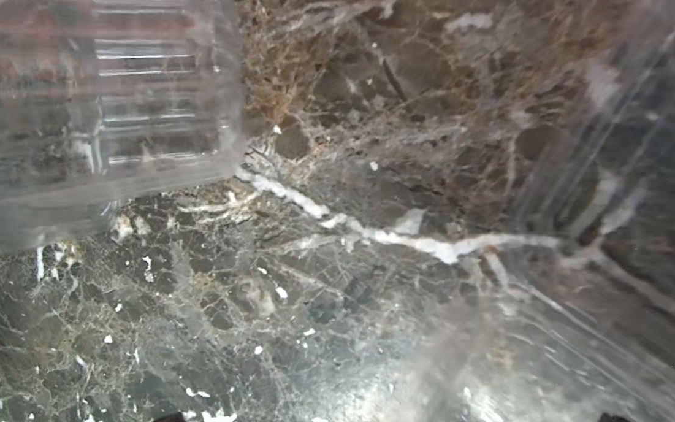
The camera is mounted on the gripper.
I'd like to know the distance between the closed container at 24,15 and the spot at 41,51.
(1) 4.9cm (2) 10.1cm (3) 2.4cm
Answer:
(3) 2.4cm
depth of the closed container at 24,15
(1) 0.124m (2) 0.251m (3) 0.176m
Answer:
(2) 0.251m
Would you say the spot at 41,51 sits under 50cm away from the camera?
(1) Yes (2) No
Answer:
(1) Yes
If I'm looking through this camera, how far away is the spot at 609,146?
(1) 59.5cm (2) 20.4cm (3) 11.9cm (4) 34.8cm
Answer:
(3) 11.9cm
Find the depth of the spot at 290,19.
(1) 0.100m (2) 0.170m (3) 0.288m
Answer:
(2) 0.170m
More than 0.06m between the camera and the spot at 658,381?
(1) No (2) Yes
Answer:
(2) Yes
